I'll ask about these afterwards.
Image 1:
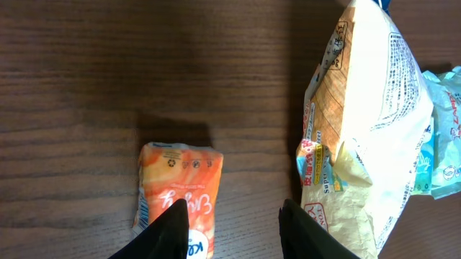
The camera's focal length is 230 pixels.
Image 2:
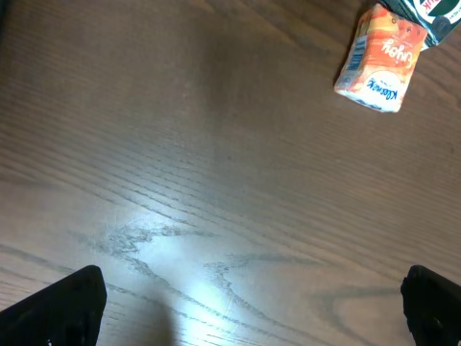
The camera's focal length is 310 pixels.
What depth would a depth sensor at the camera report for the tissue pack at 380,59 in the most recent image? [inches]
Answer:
About 9.5 in.
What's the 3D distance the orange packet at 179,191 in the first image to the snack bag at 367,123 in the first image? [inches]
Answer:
About 4.9 in.
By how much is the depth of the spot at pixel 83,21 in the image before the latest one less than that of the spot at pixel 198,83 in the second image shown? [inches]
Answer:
4.4 in.
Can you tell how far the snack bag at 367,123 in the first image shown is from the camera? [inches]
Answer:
About 5.8 in.
